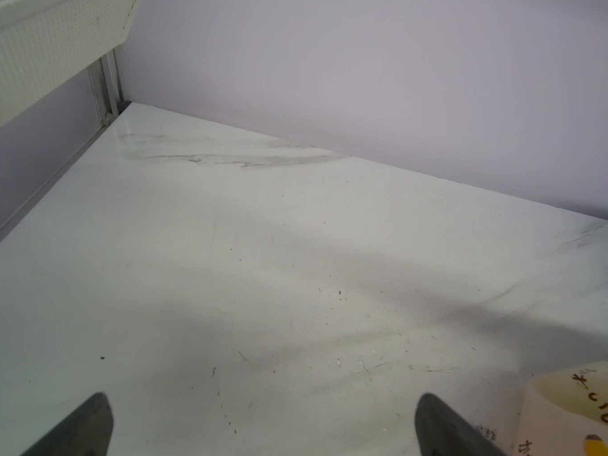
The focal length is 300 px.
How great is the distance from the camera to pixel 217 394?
200 millimetres

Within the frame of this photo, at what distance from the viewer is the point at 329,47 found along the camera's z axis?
0.373 meters

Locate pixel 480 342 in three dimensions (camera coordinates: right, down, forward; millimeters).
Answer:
(153, 96, 286)

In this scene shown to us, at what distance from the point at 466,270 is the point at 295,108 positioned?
0.910ft

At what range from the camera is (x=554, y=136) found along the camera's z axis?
43.6 cm

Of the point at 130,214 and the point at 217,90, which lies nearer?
the point at 130,214

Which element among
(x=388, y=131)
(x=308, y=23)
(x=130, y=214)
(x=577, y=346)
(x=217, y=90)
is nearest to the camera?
(x=130, y=214)

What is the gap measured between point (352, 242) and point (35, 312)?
0.283 meters

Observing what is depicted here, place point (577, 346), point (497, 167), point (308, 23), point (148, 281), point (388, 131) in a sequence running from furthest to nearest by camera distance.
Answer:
1. point (497, 167)
2. point (388, 131)
3. point (308, 23)
4. point (577, 346)
5. point (148, 281)

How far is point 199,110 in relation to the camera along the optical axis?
42.8cm

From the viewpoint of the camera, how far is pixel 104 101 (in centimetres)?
39.0

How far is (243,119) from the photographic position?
1.420 ft

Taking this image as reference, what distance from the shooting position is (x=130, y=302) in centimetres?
22.5

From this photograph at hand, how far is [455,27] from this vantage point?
360mm

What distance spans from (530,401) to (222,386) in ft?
0.724

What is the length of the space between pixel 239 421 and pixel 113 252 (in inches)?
6.67

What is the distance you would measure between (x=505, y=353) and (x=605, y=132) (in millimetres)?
323

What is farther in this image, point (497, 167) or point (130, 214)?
point (497, 167)

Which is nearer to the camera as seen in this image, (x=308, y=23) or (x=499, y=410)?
(x=499, y=410)

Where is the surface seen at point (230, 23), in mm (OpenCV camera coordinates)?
(-89, -226, 358)

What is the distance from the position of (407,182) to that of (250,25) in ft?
0.879

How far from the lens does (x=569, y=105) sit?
0.411 m

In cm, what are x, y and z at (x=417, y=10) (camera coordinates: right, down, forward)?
(11.8, -21.6, 34.9)
